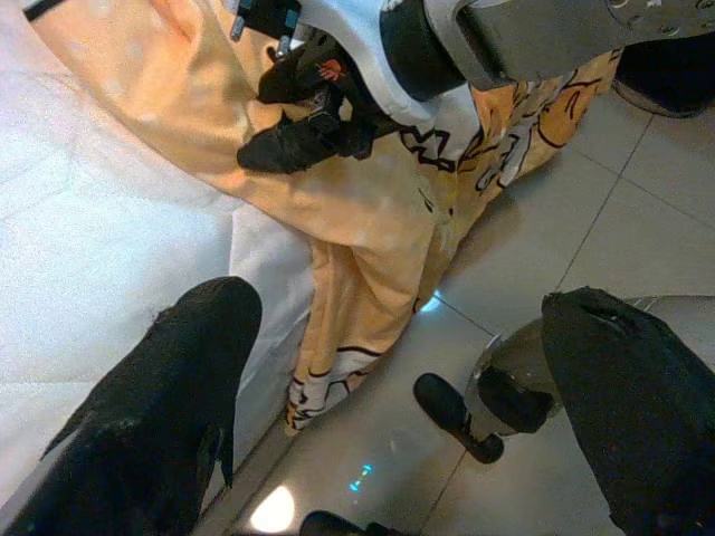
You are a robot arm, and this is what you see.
### Depth-wise, the point at (227, 79) or the tiled floor at pixel (581, 258): which comes first?
The point at (227, 79) is in front.

### Depth-wise, the point at (211, 382) or the point at (24, 134): which comes first?
The point at (211, 382) is in front.

### Depth-wise, the point at (404, 107) or the point at (344, 294): which comes first?
The point at (404, 107) is in front.

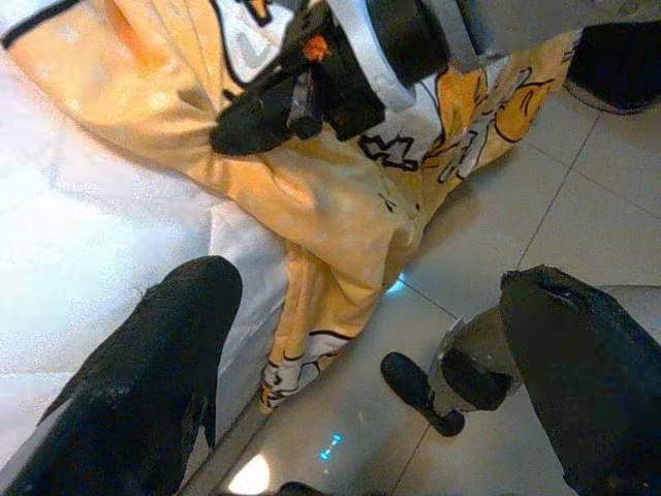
### Depth-wise, the point at (440, 364) or the tiled floor at pixel (578, 196): which comes first?
The point at (440, 364) is in front.

### Depth-wise, the point at (562, 225) or the point at (203, 348): which comes first?
The point at (203, 348) is in front.

### Depth-wise, the point at (133, 241) or the point at (494, 375): which comes first?
The point at (133, 241) is in front.

